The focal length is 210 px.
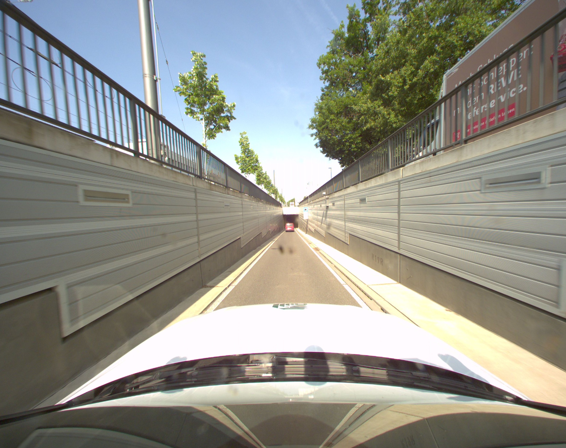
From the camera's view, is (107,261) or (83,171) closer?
(83,171)

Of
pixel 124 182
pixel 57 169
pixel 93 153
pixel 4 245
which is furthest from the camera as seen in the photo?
pixel 124 182

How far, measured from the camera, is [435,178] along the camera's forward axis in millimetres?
3770

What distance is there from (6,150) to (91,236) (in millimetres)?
998

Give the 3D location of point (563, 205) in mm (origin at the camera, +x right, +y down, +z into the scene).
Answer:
(2653, -159, 2034)

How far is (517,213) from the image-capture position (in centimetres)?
243

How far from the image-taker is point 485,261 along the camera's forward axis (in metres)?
2.87

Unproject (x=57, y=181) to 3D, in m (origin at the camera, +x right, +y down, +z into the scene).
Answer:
(-2.21, -0.40, 2.04)

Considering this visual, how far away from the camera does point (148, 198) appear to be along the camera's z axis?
336 centimetres

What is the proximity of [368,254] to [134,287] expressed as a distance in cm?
647

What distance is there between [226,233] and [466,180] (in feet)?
21.3

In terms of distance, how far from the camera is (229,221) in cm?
790

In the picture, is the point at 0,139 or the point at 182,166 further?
the point at 182,166

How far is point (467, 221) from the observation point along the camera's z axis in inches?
123

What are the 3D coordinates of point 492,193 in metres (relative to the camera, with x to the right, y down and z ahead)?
(2.67, -0.38, 2.75)

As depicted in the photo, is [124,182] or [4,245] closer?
[4,245]

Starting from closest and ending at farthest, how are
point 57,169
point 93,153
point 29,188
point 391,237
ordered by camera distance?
point 29,188, point 57,169, point 93,153, point 391,237

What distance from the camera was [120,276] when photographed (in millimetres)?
2742

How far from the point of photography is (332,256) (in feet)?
31.4

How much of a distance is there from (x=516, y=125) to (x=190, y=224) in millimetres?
5442

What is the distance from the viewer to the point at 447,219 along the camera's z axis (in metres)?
3.53

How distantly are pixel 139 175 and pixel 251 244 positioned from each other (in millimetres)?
8998

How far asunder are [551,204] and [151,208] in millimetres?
5005
